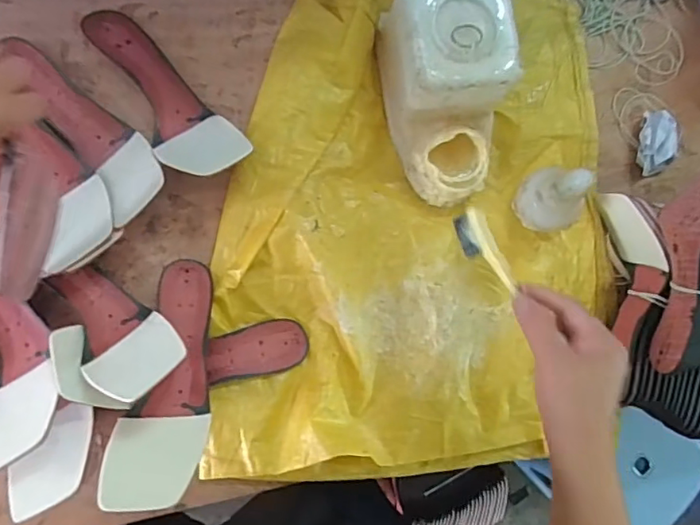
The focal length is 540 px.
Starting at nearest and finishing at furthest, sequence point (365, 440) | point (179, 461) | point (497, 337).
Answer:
point (179, 461) < point (365, 440) < point (497, 337)

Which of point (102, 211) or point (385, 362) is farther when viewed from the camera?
point (385, 362)

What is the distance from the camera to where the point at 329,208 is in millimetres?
571

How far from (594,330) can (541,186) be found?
0.206 m

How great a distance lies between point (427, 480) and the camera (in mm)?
1264

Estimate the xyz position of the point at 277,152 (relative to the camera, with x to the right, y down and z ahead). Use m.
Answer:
(-0.075, -0.114, 0.563)

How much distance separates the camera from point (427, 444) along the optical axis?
570 mm

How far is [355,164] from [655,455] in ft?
3.021

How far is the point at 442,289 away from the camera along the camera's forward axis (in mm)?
591

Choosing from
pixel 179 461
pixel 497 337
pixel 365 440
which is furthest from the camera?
pixel 497 337

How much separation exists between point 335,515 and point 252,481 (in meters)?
0.101

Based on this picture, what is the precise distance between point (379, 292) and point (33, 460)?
1.224 ft

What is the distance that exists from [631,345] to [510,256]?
0.155 m

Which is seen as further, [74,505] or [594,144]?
[594,144]

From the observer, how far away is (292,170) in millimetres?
565

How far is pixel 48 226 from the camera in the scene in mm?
454

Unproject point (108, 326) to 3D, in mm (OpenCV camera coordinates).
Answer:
(-237, 63, 527)

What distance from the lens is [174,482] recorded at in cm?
48.2

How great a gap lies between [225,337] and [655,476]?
979 mm

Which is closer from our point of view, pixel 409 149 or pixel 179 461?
pixel 179 461

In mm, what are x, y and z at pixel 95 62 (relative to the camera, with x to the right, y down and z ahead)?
(-272, -214, 578)

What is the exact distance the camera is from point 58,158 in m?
0.548

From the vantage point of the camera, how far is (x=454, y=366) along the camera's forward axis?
0.581 meters
